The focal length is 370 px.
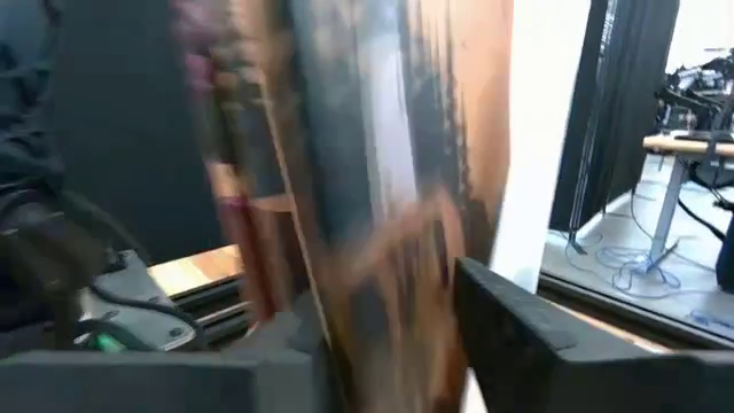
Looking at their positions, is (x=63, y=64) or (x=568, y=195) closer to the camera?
(x=63, y=64)

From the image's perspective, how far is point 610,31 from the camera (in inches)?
82.60

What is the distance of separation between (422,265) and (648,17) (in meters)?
3.32

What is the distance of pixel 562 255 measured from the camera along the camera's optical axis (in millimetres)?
2231

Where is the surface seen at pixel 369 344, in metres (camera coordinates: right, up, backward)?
(0.000, -0.028, -0.077)

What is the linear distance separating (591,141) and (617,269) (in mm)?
808

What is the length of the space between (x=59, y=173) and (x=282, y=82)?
221mm

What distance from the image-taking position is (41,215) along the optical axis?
18.5 centimetres

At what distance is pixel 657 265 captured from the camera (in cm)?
208.8

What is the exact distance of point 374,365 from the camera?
78mm

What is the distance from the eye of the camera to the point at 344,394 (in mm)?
76

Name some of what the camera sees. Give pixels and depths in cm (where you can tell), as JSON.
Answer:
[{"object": "magazine", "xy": [379, 218], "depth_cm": 7.5}, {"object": "box", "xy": [390, 333]}]

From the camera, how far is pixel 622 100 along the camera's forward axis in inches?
99.19

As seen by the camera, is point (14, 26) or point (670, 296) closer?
point (14, 26)

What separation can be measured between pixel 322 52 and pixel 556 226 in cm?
279.6

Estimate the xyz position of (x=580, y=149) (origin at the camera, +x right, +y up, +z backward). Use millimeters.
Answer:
(1337, 370, -2323)

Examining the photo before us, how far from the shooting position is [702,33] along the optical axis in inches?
122.68

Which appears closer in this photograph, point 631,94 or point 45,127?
point 45,127
